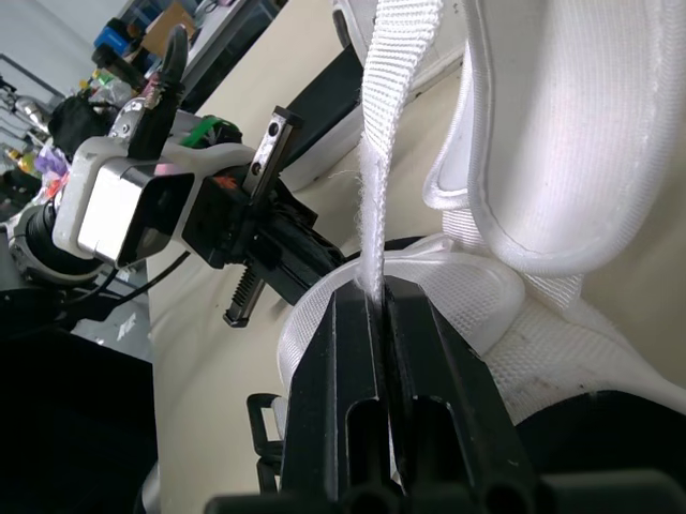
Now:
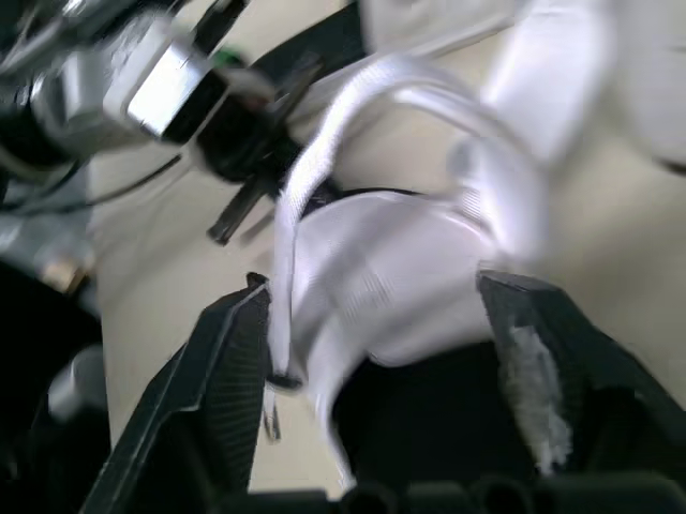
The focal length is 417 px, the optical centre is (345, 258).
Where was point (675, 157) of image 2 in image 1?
out of view
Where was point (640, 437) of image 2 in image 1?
on the gripper
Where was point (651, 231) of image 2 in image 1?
out of view
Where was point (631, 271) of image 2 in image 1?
out of view
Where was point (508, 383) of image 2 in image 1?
on the gripper
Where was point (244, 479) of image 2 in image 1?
on the gripper
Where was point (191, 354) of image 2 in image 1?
on the gripper
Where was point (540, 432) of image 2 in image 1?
on the gripper
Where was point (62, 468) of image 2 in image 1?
out of view
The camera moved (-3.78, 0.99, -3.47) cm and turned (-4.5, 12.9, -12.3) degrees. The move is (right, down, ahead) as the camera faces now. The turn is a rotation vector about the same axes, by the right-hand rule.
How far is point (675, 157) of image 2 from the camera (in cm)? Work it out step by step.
Same point in image 1: out of view, so can't triangulate
Estimated depth ≈ 20.8 cm
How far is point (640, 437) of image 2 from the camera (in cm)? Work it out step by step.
Same point in image 1: it moves with the camera, so can't triangulate
Estimated depth ≈ 6.2 cm
